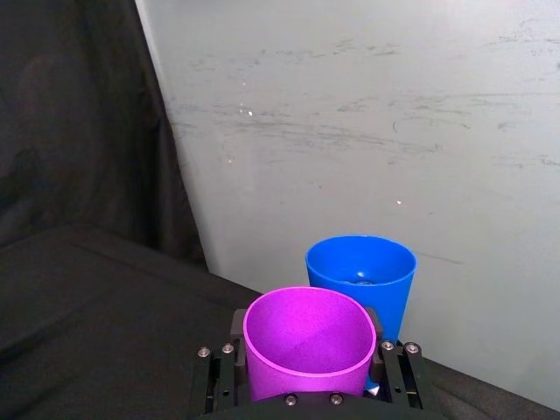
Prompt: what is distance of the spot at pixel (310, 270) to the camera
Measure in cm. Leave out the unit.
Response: 21.0

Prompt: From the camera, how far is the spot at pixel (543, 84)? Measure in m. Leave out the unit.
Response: 0.412

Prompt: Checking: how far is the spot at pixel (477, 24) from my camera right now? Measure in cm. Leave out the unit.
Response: 42.9

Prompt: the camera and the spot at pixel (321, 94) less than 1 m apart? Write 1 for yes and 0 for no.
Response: 1

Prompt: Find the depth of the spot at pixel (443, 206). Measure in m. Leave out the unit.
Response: 0.546

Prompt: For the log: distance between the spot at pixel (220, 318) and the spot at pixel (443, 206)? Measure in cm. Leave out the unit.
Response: 38.1

